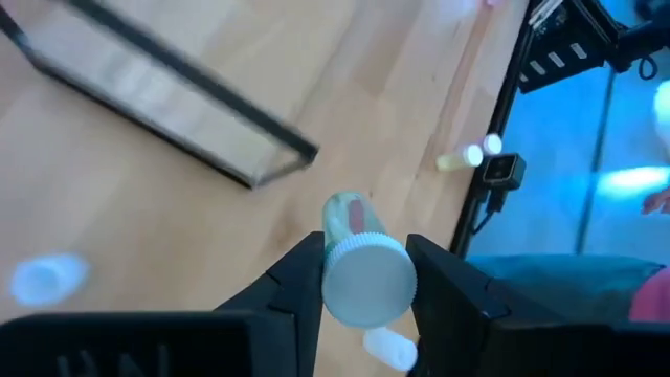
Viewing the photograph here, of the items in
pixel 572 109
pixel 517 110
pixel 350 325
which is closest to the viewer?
pixel 350 325

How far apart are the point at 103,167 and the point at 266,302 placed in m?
0.306

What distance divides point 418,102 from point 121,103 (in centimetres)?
34.9

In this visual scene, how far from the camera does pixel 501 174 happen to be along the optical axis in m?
0.468

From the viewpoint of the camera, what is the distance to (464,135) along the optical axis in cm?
50.2

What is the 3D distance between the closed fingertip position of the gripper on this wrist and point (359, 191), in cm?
30.1

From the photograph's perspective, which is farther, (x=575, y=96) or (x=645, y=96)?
(x=645, y=96)

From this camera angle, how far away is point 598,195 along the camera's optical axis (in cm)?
211.3

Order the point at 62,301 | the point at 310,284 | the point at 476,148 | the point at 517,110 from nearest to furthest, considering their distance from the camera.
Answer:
the point at 310,284 < the point at 62,301 < the point at 476,148 < the point at 517,110

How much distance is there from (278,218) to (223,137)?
0.345 ft

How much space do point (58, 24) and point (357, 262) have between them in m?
0.309

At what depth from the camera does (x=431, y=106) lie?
478 mm

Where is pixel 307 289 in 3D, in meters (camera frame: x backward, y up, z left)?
(-0.069, -0.020, 0.006)

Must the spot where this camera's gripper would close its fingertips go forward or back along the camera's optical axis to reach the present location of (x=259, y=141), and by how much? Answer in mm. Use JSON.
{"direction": "forward", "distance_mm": 207}

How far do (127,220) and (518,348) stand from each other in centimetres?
33.0

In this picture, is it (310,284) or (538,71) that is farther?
(538,71)

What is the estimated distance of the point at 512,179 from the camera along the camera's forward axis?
455mm

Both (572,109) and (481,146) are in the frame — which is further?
(572,109)

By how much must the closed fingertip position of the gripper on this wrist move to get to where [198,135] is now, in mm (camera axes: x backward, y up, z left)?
(-183, 67, 131)

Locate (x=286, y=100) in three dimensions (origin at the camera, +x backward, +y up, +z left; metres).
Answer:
(-0.333, 0.090, 0.051)

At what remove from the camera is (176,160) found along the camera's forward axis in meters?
0.323

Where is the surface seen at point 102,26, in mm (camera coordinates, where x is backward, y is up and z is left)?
(-147, 72, 103)

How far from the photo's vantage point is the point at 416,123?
46.2cm

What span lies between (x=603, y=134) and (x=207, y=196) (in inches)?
105.57

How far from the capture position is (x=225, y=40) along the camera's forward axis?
311mm

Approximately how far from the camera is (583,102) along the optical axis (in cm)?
215.1

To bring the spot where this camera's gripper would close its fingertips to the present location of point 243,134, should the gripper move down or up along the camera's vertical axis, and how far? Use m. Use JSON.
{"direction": "up", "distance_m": 0.071}
